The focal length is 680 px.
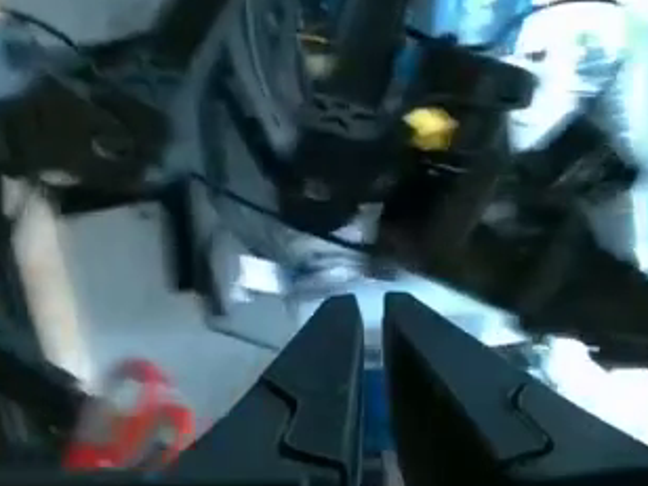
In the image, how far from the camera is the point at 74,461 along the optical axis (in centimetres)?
31.5

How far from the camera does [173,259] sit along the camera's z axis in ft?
2.780

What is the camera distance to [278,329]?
120.6 cm

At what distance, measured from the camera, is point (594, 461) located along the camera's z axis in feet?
0.193

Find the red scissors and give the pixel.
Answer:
(129, 411)

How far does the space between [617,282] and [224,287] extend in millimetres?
612

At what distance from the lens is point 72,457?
32.1 centimetres

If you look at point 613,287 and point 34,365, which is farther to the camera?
point 34,365

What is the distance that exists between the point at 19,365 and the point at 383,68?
28.8cm

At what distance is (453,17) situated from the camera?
4.367 ft

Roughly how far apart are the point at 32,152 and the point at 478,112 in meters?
0.264

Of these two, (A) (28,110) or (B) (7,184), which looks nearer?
(A) (28,110)

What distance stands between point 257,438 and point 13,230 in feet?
1.475

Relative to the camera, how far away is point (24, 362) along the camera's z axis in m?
0.423

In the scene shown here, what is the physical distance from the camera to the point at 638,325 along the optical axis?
1.005 feet

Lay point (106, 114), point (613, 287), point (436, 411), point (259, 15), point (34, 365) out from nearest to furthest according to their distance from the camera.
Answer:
point (436, 411) → point (613, 287) → point (106, 114) → point (34, 365) → point (259, 15)

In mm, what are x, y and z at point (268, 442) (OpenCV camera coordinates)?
(-5, 18, 63)

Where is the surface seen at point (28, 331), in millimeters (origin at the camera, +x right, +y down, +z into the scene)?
(-200, 59, 457)
